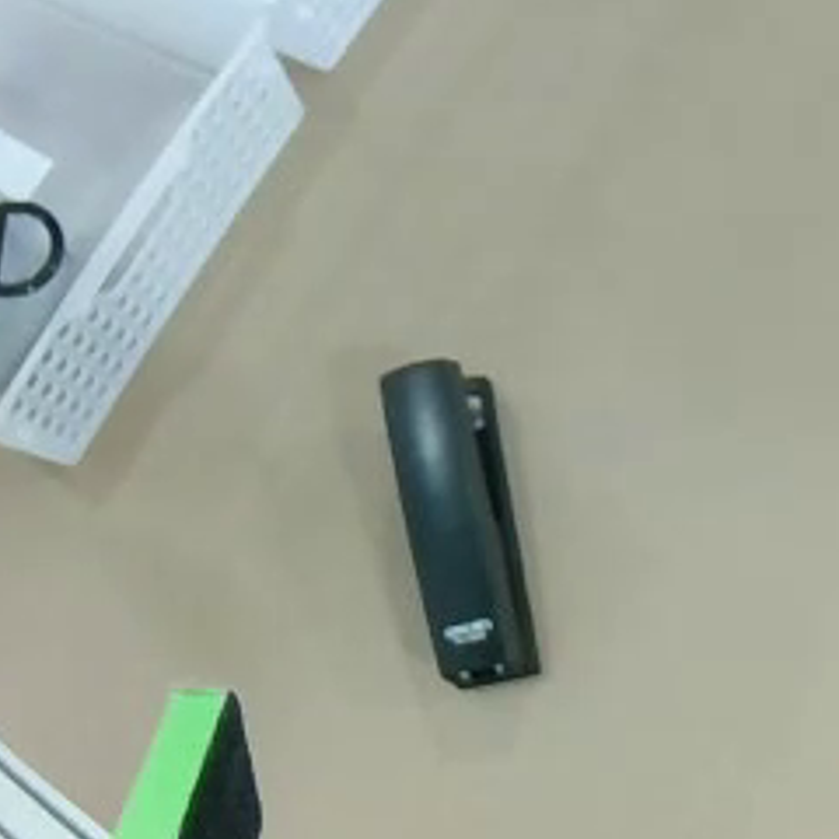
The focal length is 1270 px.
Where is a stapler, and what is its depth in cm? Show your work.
Position in the image: (459, 522)
Edge pixels: (431, 362), (487, 683)
Size in pixels = √((487 − 431)² + (683 − 362)²) = 326 px
Real size ≈ 11.5 cm
Depth = focal length × real size / size in pixels = 1270 × 11.5 / 326 = 44.8 cm
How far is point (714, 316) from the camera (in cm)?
49.3
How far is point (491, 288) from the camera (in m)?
0.52
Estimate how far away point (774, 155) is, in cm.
51.2
